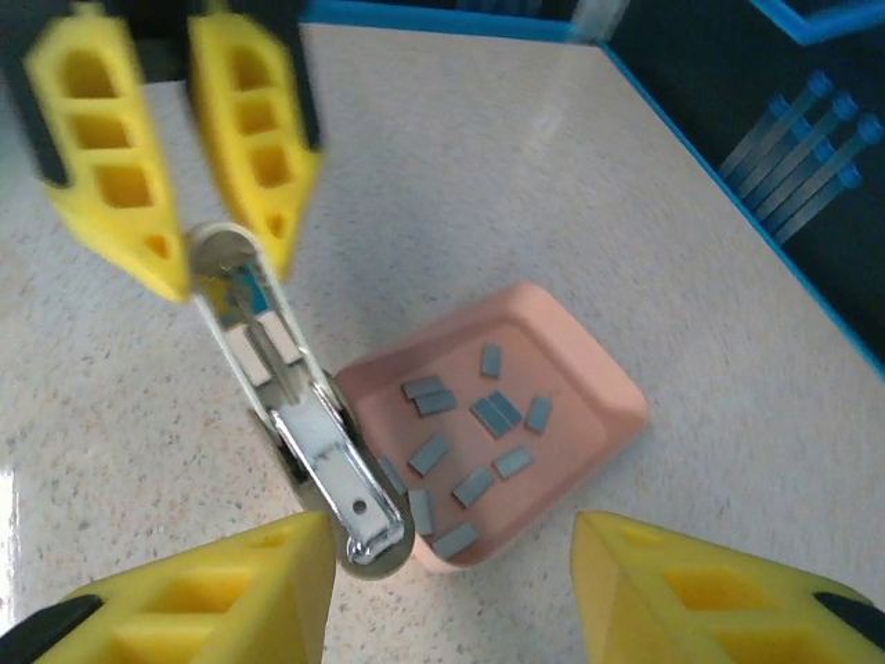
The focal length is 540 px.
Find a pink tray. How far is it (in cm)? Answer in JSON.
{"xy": [555, 360], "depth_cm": 40.1}
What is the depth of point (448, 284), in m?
0.43
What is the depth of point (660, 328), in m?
0.46
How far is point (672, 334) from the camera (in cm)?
46.2
